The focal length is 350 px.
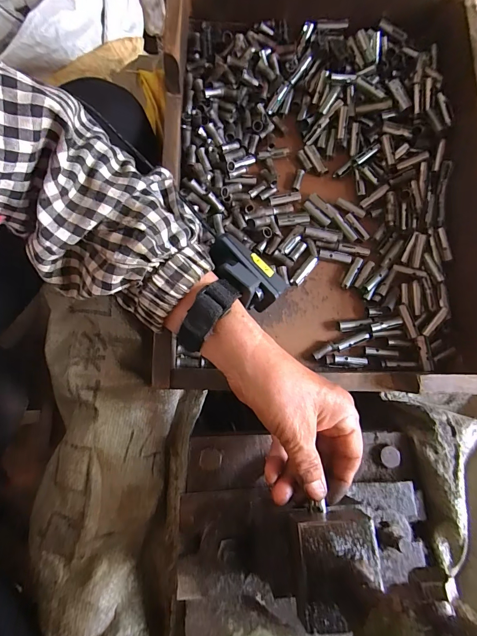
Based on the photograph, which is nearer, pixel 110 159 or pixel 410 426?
pixel 110 159

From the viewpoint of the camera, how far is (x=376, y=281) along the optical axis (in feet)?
1.239

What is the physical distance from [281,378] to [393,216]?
0.255 metres

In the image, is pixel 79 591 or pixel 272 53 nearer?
pixel 79 591

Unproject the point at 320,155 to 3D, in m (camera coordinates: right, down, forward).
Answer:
(0.098, -0.196, 0.405)

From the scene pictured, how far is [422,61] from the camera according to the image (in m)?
0.387

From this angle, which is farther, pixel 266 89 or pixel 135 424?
pixel 266 89

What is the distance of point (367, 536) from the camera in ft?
0.766

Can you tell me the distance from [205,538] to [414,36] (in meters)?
0.598

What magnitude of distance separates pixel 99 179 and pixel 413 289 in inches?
13.18

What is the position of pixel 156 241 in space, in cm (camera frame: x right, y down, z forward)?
(-6.0, -5.6, 24.7)

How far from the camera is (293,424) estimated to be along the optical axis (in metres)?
0.243

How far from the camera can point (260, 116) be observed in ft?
1.293

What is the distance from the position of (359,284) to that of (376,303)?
0.096 ft

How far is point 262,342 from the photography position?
251mm

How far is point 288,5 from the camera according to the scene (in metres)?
0.391

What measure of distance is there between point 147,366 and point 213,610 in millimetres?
210

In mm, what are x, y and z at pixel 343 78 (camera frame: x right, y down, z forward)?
(123, -283, 392)

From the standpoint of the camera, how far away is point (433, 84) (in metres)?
0.383

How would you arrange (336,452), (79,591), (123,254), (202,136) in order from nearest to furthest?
1. (123,254)
2. (336,452)
3. (79,591)
4. (202,136)

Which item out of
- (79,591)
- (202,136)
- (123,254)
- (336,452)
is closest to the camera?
(123,254)

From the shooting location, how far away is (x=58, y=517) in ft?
1.104

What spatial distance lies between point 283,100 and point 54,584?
547 mm
